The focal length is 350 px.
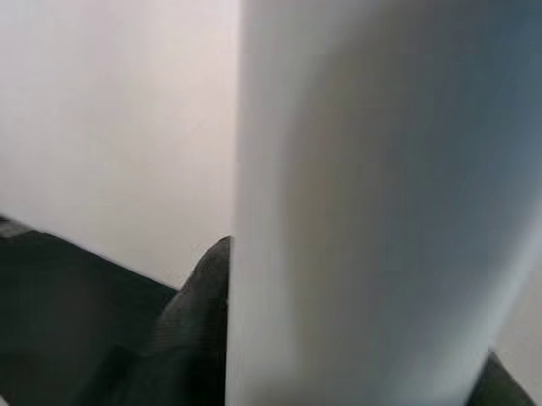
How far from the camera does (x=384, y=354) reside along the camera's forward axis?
0.09 m

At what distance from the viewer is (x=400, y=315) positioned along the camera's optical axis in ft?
0.37

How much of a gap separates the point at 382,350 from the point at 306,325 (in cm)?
2.1

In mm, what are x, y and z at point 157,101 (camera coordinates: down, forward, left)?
(-107, 363, 125)

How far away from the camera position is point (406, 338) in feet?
0.32

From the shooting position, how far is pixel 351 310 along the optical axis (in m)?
0.11

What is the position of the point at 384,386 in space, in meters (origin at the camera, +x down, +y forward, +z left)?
(0.056, 0.107, -0.033)

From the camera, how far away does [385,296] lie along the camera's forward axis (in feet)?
0.39

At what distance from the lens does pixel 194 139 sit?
36.8 centimetres

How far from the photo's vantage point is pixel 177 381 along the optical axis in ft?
0.22

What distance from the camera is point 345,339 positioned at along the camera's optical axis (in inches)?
3.57

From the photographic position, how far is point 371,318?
4.21 inches

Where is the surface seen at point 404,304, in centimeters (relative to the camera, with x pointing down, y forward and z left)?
(3.5, 11.8, -4.4)

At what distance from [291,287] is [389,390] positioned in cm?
4.5
